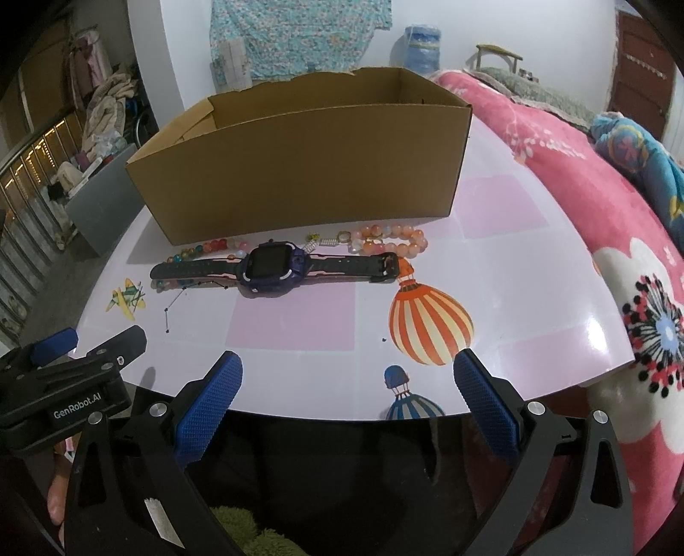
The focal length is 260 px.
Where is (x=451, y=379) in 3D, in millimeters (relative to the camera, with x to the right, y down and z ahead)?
(65, 63, 152)

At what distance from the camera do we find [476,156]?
0.992 feet

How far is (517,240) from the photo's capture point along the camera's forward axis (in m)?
0.21

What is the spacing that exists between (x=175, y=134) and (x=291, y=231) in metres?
0.20

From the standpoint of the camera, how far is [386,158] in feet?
0.61

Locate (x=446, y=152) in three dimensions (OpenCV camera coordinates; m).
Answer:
(0.077, -0.103, 0.182)

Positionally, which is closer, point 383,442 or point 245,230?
point 383,442

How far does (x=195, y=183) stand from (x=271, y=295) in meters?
0.12

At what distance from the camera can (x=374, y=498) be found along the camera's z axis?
0.12 meters

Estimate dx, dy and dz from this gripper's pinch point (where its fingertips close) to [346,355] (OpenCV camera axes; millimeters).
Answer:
(-3, 12, 39)

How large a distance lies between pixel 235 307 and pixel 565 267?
11.57 inches

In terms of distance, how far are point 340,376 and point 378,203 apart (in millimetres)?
149

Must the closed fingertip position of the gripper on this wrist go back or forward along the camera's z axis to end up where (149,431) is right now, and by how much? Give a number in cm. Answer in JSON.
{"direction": "back", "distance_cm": 7.9}

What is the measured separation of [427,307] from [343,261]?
0.07 m

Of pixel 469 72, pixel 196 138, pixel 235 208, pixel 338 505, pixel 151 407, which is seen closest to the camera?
pixel 151 407

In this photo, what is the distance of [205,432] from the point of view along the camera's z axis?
0.07 m

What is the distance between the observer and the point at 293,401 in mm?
152

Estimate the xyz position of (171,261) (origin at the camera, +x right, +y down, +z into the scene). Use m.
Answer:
(-0.183, -0.020, 0.225)

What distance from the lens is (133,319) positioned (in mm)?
192

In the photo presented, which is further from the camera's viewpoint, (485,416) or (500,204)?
(500,204)

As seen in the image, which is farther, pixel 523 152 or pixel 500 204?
pixel 523 152

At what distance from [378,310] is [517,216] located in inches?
7.23

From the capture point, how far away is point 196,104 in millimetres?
258

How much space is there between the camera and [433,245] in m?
0.22

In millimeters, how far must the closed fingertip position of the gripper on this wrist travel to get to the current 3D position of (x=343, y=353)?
42

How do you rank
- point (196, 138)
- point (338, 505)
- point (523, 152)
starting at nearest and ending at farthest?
point (338, 505), point (196, 138), point (523, 152)

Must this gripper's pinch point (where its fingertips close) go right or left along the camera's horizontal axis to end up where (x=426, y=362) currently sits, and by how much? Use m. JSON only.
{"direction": "right", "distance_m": 0.048}
